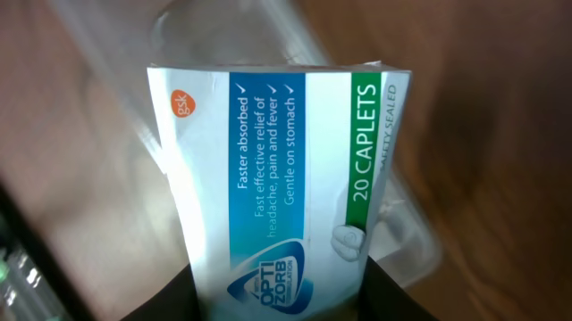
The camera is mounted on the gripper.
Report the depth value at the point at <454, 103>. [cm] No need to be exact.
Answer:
27 cm
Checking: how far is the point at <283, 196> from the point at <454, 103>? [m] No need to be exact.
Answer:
0.27 m
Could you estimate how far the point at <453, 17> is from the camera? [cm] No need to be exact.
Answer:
26 cm
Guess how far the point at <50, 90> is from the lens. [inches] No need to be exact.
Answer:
12 in
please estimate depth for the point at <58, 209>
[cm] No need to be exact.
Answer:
33 cm
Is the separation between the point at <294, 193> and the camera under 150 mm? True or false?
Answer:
true
